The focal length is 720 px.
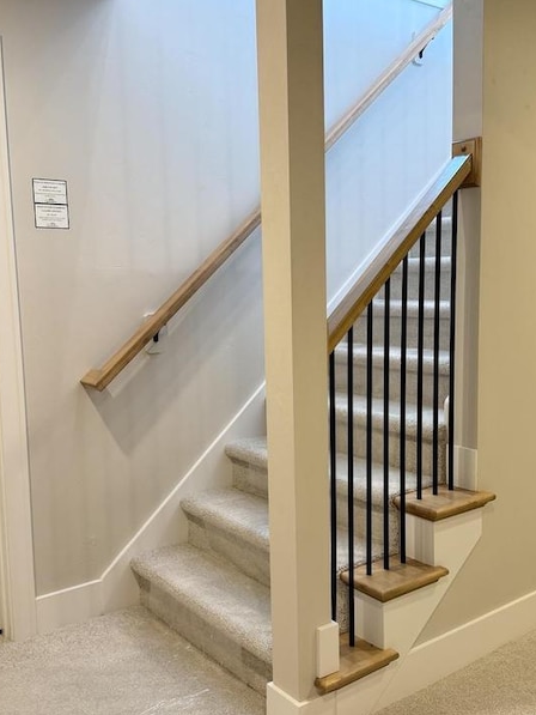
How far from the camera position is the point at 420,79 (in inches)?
145

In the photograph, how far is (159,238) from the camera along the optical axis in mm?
2717

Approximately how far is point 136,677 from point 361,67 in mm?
2781

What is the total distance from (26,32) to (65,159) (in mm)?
411

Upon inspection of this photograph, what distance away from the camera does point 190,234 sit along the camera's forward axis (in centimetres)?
280

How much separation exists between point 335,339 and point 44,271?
3.73 ft

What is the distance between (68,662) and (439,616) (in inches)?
47.5

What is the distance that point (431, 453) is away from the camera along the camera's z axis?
237 centimetres

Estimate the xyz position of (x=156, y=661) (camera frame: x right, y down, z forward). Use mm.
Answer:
(-366, 994, 2336)

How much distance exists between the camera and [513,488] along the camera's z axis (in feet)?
7.79

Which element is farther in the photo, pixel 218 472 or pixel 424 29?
pixel 424 29

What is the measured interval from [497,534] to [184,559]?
1.14 m

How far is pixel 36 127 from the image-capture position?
2.42 meters

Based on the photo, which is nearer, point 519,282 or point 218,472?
point 519,282

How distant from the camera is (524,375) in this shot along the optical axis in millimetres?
2371

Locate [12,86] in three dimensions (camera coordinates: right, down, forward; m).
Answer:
(-0.83, -0.88, 2.36)

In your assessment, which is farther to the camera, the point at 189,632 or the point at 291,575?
the point at 189,632

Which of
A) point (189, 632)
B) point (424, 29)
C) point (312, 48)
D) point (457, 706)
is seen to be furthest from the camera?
point (424, 29)

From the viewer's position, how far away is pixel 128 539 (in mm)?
2734

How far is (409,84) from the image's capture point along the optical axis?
11.9 ft

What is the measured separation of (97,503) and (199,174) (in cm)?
131

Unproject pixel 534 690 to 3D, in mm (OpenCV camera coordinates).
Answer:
(794, 993, 2121)

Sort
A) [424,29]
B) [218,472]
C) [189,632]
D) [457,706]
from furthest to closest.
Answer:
[424,29] > [218,472] > [189,632] > [457,706]
